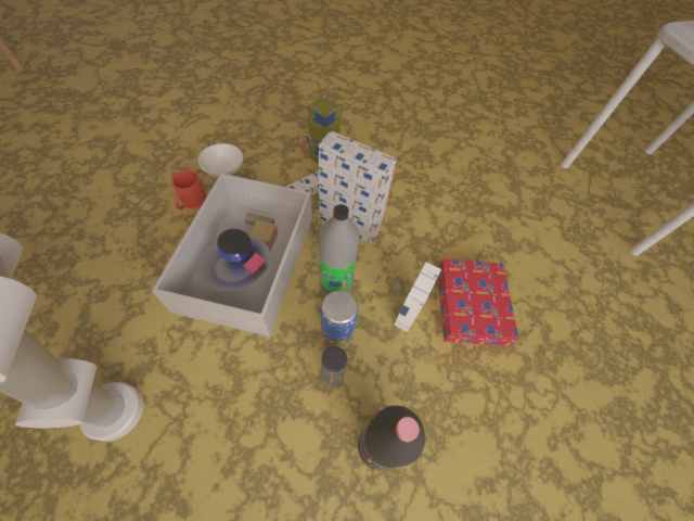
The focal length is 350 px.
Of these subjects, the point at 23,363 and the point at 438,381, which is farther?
the point at 438,381

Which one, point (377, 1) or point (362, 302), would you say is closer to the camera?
point (362, 302)

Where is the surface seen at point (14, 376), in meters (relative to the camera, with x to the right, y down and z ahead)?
(-0.397, 0.138, 0.421)

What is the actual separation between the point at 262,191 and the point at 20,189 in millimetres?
749

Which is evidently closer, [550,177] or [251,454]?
[251,454]

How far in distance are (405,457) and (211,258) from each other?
669 mm

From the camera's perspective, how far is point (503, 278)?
0.935m

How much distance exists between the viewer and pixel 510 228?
1.103 m

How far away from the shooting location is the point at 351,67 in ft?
4.976

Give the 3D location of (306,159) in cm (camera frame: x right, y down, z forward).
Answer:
(-13.9, -34.7, 120.7)

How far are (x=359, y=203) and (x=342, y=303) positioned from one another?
0.278 metres

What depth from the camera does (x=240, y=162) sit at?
1.148 meters

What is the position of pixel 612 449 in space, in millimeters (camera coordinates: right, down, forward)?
(592, 422, 786)

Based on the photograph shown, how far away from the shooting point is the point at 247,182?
0.983 m

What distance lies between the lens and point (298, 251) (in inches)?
38.73

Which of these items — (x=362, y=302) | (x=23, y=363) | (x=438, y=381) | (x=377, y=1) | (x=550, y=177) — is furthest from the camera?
(x=377, y=1)

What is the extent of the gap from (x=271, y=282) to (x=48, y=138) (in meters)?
0.954

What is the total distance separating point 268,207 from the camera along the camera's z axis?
105.7 cm

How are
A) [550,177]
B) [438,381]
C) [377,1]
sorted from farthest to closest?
[377,1]
[550,177]
[438,381]

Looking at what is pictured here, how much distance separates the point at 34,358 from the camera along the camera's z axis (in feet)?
1.429

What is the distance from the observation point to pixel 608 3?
2.030m

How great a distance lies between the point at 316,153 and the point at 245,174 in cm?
24.1

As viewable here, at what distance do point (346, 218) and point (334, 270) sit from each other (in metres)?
0.157
